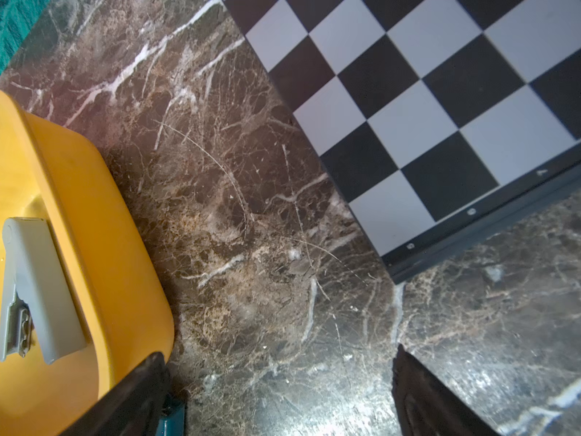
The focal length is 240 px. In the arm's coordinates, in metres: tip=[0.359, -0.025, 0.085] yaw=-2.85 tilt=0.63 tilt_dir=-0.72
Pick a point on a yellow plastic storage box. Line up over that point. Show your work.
Yellow plastic storage box: at (12, 165)
Going straight down, the gripper lands at: (318, 311)
Gap right in the picture ~ -0.277 m
Gap up in the picture ~ 0.106 m
Picture right, in the arm's axes = (cos(yaw), sin(yaw)) = (cos(-2.85), sin(-2.85)) = (-0.958, -0.287)
Picture up, in the arm's axes = (-sin(yaw), cos(yaw)) = (0.287, -0.958)
Move = gap right * picture right + gap up * picture up = -0.277 * (-0.958, -0.287) + 0.106 * (0.287, -0.958) = (0.296, -0.022) m
Target = tip + move = (0.359, -0.025) + (0.296, -0.022) = (0.655, -0.047) m
Length of the move = sqrt(0.296**2 + (-0.022)**2) = 0.297 m
Lined up before the move (within 0.02 m)? 0.297 >= 0.02, so no
